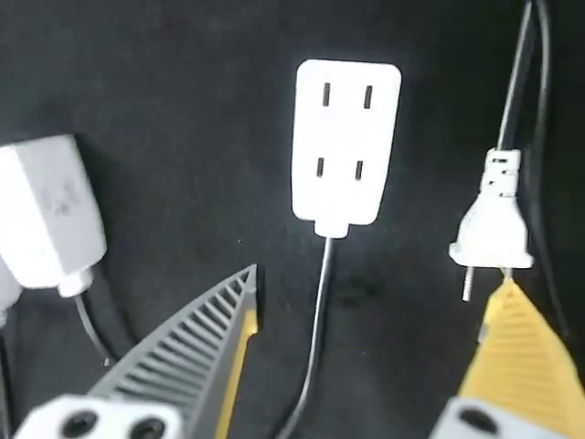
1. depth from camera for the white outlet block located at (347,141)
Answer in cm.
13.0 cm
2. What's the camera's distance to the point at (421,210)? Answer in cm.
15.4 cm
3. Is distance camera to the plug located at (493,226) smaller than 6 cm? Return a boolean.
False
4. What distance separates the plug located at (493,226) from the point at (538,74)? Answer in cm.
5.2 cm
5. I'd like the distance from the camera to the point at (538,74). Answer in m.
0.136 m
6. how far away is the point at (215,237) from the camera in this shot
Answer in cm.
16.7 cm
